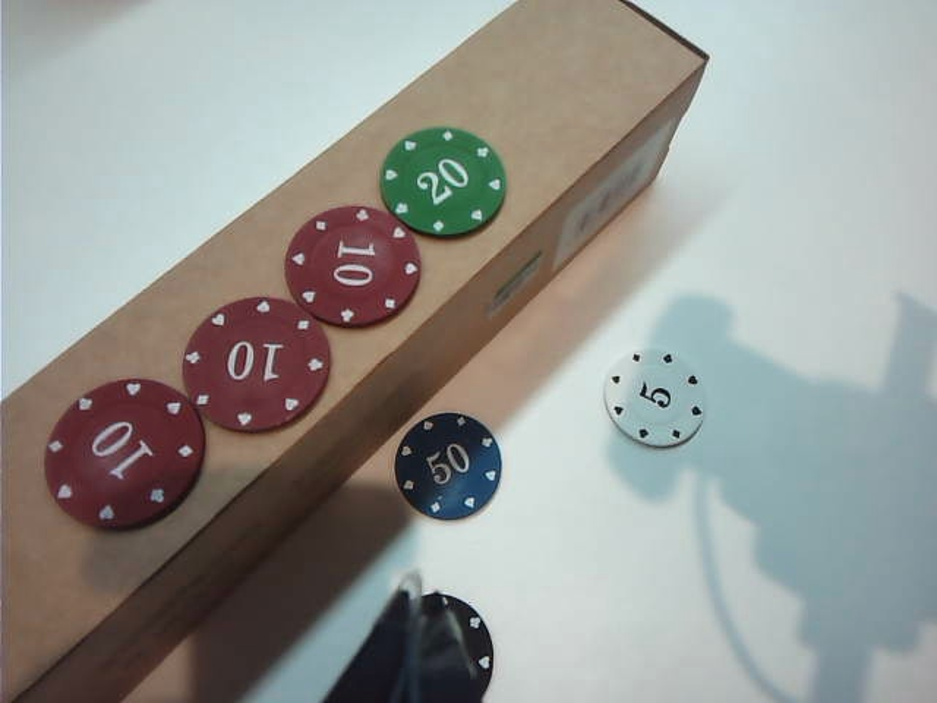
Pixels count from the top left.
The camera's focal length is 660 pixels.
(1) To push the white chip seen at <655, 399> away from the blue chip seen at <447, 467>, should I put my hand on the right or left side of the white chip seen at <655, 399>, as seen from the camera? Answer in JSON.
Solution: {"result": "left"}
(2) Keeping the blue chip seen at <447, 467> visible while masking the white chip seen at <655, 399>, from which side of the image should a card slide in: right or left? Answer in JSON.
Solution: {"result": "right"}
